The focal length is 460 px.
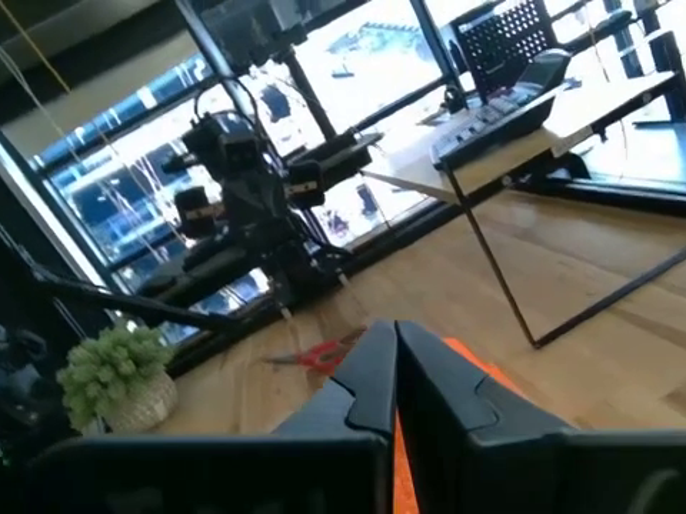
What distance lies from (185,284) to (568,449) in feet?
3.551

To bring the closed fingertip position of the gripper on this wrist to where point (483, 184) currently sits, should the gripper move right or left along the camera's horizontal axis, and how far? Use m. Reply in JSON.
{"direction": "right", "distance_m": 0.092}

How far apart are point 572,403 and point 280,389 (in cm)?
33.1

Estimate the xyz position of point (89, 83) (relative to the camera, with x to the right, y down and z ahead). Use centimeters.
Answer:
(-158.3, -108.4, 290.3)

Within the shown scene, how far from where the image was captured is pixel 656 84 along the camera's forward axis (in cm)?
35.1

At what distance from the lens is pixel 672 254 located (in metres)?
0.390

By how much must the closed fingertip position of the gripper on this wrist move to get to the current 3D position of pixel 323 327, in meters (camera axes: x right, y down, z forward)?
(-0.039, 0.079, 0.532)

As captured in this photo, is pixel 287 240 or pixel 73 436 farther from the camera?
pixel 73 436

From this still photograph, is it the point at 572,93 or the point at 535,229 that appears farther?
the point at 535,229

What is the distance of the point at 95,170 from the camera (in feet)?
10.084

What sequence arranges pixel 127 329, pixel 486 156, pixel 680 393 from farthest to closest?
1. pixel 127 329
2. pixel 486 156
3. pixel 680 393

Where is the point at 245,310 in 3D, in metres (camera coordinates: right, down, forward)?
(-0.165, 0.090, 0.783)

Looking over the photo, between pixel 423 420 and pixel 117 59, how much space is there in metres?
3.388

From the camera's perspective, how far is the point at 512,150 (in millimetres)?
373

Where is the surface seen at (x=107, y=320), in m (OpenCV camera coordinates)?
(-0.372, 0.101, 0.737)

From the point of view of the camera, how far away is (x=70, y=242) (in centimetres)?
315.9

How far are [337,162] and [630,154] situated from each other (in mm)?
661

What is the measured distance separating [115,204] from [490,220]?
121.02 inches

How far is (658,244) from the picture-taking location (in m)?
0.412

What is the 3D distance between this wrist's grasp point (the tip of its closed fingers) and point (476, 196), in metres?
0.260

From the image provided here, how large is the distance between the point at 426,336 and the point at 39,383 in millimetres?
958

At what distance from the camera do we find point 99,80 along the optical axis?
2.906 meters

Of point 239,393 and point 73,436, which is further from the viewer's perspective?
point 73,436

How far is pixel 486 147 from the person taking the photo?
16.16 inches

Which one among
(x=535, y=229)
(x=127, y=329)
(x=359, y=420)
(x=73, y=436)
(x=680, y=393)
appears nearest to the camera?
(x=359, y=420)

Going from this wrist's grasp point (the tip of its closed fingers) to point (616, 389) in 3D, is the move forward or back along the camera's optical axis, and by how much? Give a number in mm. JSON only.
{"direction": "forward", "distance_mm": 195}

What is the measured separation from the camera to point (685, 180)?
1.514 feet
